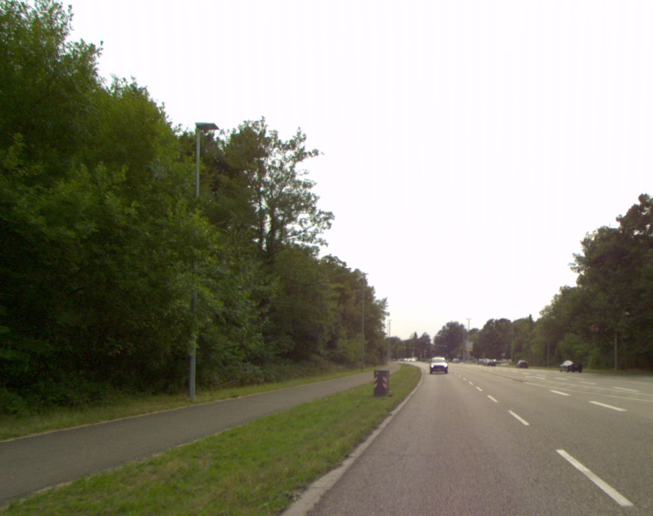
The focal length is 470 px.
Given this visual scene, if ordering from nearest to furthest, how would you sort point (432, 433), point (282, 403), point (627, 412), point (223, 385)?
1. point (432, 433)
2. point (627, 412)
3. point (282, 403)
4. point (223, 385)

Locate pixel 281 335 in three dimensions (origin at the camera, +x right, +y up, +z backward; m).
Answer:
(-2.56, -4.80, -29.69)

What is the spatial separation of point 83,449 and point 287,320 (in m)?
25.8

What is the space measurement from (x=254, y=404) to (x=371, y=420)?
543cm

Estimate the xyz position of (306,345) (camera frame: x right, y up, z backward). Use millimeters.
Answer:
(-1353, -6667, -36378)

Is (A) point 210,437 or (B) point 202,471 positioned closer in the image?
(B) point 202,471

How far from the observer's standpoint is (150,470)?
7244 millimetres

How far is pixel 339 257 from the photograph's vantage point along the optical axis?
82.9 metres

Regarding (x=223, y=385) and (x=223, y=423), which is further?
(x=223, y=385)

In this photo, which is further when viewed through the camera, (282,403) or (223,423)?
(282,403)

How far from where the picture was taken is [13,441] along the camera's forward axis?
9.20 meters

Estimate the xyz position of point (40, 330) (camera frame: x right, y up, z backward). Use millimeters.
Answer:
(-7540, -2200, -14928)

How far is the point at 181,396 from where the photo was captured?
54.0 ft

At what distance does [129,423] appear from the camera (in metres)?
11.6

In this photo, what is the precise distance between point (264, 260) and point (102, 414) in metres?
18.4

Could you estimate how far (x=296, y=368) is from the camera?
28.7m

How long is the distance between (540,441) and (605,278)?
4261 centimetres

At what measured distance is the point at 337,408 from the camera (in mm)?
15006

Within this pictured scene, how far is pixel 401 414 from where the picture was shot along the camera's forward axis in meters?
13.3

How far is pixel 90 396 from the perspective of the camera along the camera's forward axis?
13.2 m

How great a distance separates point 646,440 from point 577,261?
67094 millimetres

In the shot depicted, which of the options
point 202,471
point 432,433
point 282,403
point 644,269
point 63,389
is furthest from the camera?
point 644,269

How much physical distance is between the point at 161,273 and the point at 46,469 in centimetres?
682
